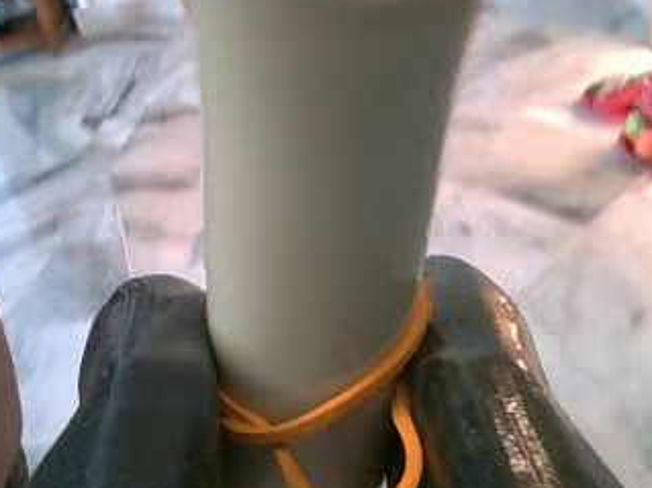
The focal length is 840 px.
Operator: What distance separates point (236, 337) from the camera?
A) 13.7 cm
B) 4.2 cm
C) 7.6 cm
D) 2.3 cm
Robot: C
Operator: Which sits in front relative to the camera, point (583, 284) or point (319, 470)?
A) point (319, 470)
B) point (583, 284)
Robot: A
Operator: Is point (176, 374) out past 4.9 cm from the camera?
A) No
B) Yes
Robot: B
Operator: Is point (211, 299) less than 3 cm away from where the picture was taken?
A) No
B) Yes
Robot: A
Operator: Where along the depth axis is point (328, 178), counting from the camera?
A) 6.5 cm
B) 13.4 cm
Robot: A
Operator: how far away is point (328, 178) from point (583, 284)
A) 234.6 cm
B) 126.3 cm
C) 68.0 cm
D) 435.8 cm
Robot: B
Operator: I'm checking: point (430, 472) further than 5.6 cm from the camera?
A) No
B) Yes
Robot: B
